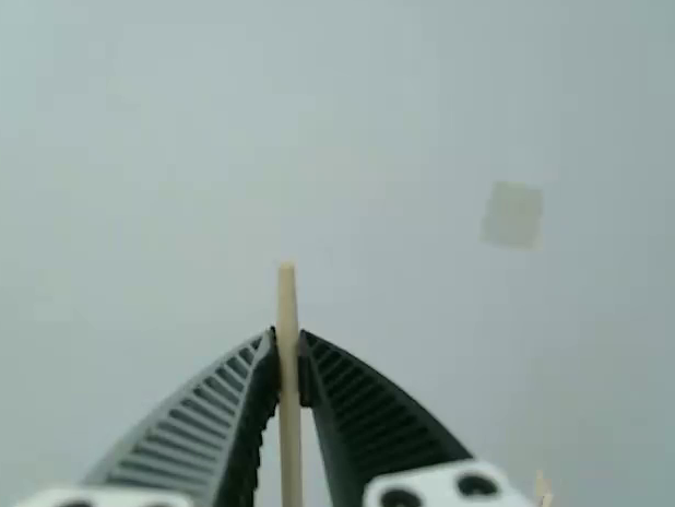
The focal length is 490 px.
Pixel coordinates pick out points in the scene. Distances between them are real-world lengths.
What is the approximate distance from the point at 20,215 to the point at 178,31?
224 millimetres

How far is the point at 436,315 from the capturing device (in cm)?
49.5

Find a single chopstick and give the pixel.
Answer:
[287, 306]

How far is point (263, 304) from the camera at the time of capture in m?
0.481

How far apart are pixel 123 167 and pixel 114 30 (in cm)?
12.2

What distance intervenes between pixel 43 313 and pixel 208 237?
0.566ft

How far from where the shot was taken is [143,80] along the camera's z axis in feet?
1.478

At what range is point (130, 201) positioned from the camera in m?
0.462

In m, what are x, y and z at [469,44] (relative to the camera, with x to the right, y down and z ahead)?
(0.124, -0.197, 0.467)

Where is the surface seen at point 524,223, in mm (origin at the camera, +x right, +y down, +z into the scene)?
(186, -30, 492)

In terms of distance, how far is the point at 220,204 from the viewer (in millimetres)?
468

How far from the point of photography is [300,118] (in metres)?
0.464

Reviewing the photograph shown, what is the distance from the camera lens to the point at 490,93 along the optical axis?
18.68 inches

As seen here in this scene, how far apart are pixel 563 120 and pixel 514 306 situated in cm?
18.7

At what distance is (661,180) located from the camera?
0.496 metres
